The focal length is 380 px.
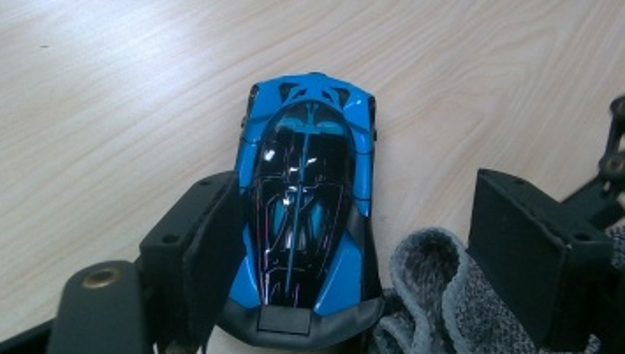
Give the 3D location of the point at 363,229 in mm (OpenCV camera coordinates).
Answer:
(21, 21, 156)

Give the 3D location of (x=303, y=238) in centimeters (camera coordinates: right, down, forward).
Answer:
(-0.3, 2.4, 14.8)

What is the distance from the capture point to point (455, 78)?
250 mm

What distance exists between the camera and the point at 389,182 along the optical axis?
20.2cm

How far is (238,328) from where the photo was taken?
12.7cm

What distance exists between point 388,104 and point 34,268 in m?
0.198

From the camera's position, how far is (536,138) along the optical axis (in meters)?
0.224

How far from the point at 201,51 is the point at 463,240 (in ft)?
0.651

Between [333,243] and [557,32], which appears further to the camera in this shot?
[557,32]

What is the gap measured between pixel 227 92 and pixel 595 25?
29.3 cm

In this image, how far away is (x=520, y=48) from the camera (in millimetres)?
273

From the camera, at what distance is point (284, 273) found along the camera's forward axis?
0.141 metres

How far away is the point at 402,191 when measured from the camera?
19.9cm

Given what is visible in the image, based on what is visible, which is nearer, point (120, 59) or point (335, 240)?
point (335, 240)

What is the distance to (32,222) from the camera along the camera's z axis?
18.0 centimetres

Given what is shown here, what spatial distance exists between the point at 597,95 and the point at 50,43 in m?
0.363

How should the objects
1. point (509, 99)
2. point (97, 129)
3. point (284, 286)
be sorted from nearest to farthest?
point (284, 286) < point (97, 129) < point (509, 99)
